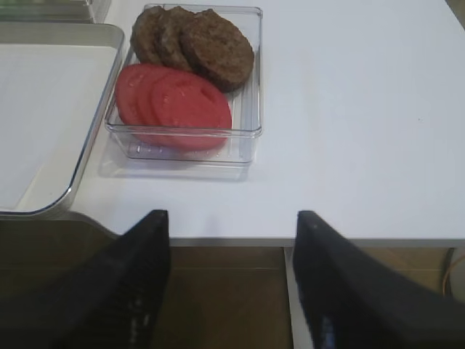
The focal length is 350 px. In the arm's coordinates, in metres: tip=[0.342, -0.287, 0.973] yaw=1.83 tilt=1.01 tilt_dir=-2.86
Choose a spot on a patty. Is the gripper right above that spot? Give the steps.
Patty: at (216, 50)
Spot straight below the gripper: (237, 331)
Offset right in the image ≈ -0.019 m
Offset up in the image ≈ 0.247 m
Image right, in the arm's axes = (cos(yaw), sin(yaw)) = (cos(1.83), sin(1.83)) = (-0.256, 0.967)
Image up, in the arm's axes = (-sin(yaw), cos(yaw)) = (-0.967, -0.256)
Move = offset right × image right + offset up × image up = -0.019 × (-0.256, 0.967) + 0.247 × (-0.967, -0.256) = (-0.234, -0.082) m
New position = tip + move = (0.342, -0.287) + (-0.234, -0.082) = (0.108, -0.369) m
Length of the move = √((-0.234)² + (-0.082)²) = 0.248 m
Lined up (within 0.02 m)? 0.248 ≥ 0.02, so no
